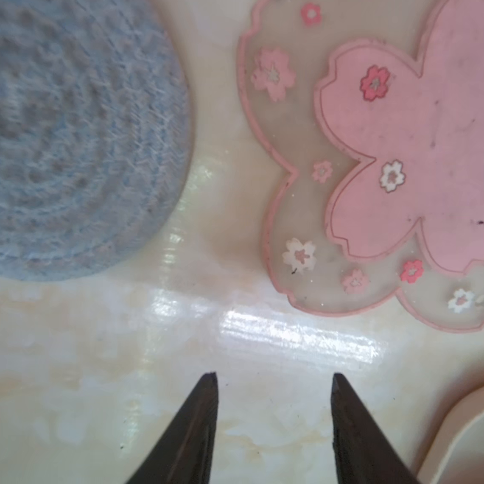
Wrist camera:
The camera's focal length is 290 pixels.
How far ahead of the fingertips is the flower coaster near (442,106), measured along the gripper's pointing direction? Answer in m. 0.050 m ahead.
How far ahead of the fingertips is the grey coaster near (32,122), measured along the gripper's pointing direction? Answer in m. 0.037 m ahead.
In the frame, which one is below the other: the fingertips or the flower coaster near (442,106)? The fingertips appear below the flower coaster near (442,106) in the frame.
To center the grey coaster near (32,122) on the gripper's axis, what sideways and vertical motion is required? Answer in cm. The sideways and vertical offset from the gripper's axis to the grey coaster near (32,122) is 7.8 cm to the left and 7.4 cm up.
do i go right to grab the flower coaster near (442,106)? yes
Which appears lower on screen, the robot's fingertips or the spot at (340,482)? The spot at (340,482) is lower in the 2D image.
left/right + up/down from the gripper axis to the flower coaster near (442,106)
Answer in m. It's 0.063 m to the right and 0.077 m up.
